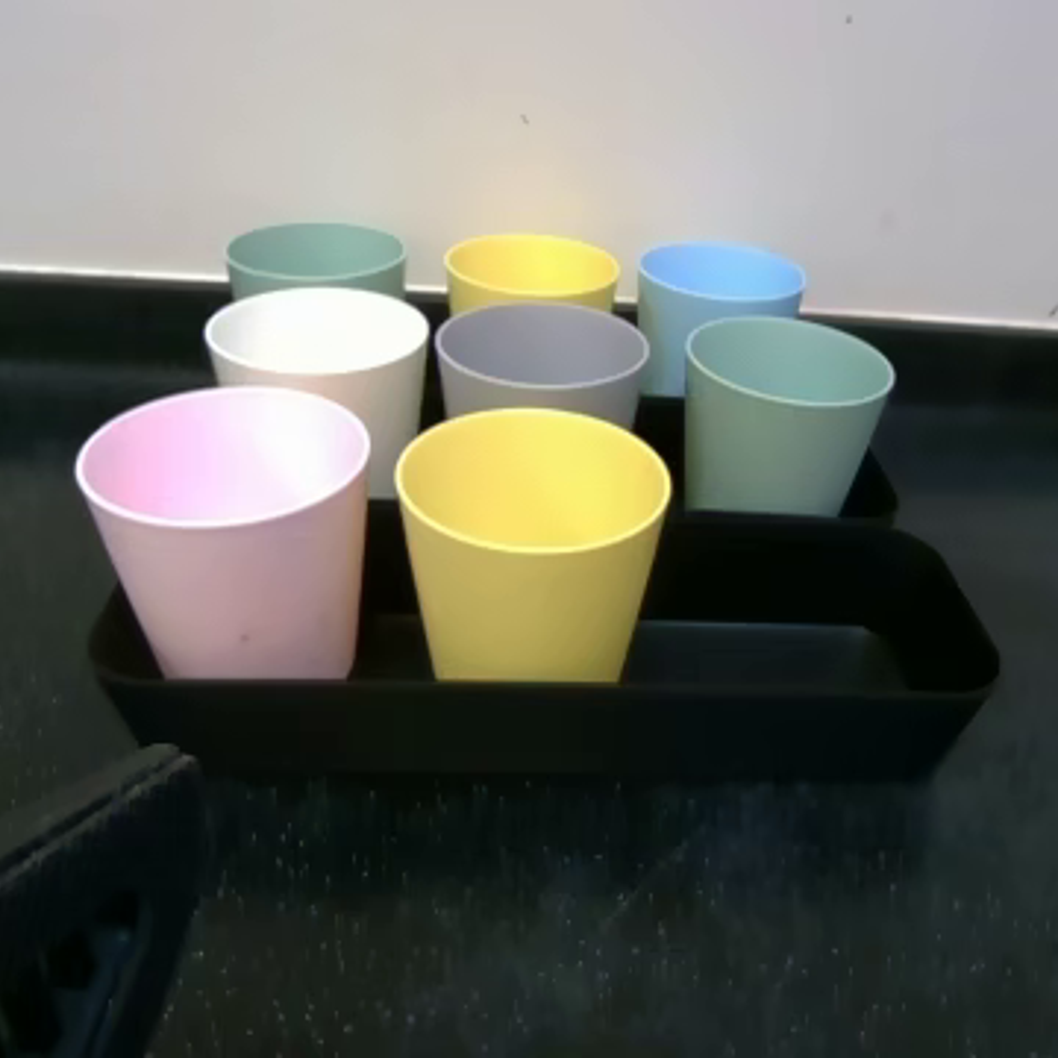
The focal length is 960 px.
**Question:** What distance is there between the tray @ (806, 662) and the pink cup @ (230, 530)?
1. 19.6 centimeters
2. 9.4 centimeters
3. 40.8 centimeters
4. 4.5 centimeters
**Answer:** 1

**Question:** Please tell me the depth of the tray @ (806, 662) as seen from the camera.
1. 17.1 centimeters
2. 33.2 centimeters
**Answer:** 2

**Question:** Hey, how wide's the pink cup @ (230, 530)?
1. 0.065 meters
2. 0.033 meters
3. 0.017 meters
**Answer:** 1

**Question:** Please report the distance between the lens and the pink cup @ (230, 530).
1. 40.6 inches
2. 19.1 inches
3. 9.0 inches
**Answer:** 3

